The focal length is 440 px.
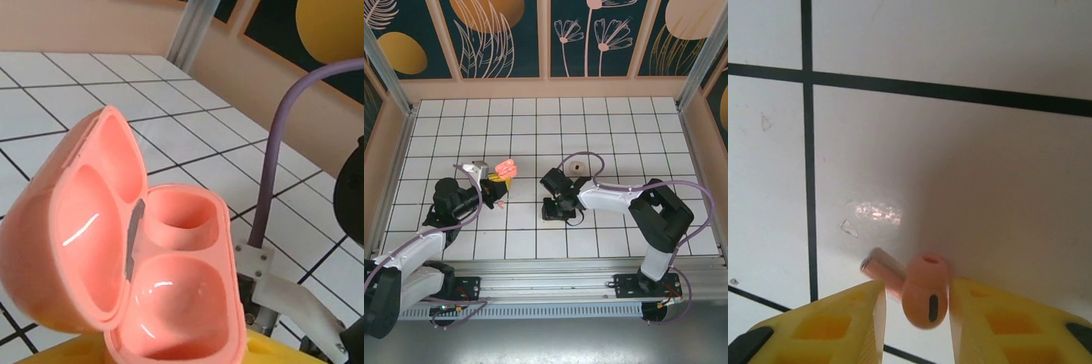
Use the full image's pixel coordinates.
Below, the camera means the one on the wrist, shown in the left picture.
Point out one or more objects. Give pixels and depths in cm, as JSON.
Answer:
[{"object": "salmon-pink charging case", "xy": [171, 290], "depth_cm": 7.6}]

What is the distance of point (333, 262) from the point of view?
20.38 inches

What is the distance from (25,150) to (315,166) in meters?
0.493

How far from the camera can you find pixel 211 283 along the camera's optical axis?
0.073 m

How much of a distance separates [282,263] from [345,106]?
407 millimetres

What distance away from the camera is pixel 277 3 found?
2.642ft

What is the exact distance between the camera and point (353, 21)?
29.16 inches

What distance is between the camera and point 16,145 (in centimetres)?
44.3

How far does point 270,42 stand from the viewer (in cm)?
82.6

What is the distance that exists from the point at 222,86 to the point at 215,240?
84.1 centimetres

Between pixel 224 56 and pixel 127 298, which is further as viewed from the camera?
pixel 224 56

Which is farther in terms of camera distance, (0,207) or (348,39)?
(348,39)

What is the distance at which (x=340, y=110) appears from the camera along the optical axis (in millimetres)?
777

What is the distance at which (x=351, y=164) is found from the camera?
18.7 centimetres

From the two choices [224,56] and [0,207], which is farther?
[224,56]

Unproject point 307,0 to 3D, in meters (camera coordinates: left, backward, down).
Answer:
(-0.216, -0.775, -0.314)

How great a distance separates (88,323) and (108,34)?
2.478 feet

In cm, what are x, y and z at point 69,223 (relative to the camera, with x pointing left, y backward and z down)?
(1.7, -6.5, 0.6)
